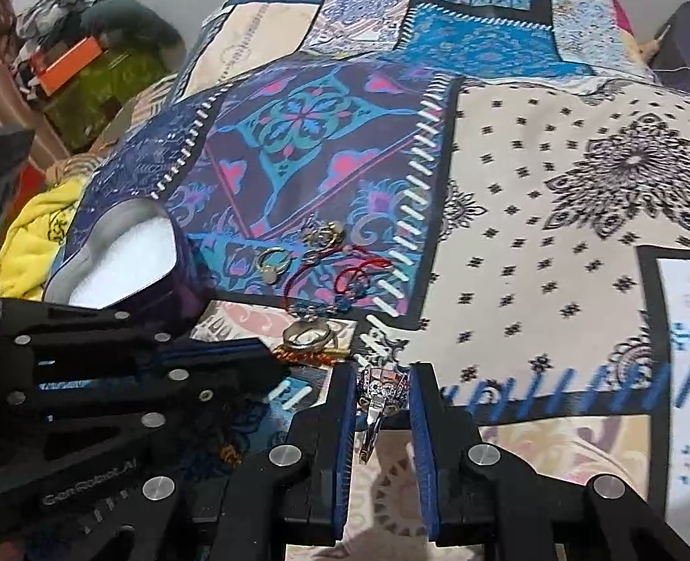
**Question:** Checking: how far is pixel <673, 73> from my camera right now in centimetres? Number only.
**Answer:** 81.2

**Question:** Which of pixel <149, 77> and pixel <365, 539> is at the greater distance from the camera?
**Answer:** pixel <149, 77>

**Question:** the depth at pixel <74, 75> in centimetres? Number only.
**Answer:** 120.7

**Question:** Find the distance between pixel <321, 357> and the camera. I need it in centimetres. Number only.
**Answer:** 17.6

